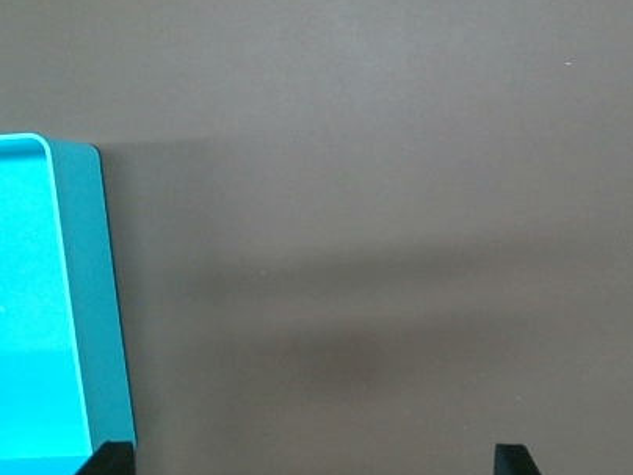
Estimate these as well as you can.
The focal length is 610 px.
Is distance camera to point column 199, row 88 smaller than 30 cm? no
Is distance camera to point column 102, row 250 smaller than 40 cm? no
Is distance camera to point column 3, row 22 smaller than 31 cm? no
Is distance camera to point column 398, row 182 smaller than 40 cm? no
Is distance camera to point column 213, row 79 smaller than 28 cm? no
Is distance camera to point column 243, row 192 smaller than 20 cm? no
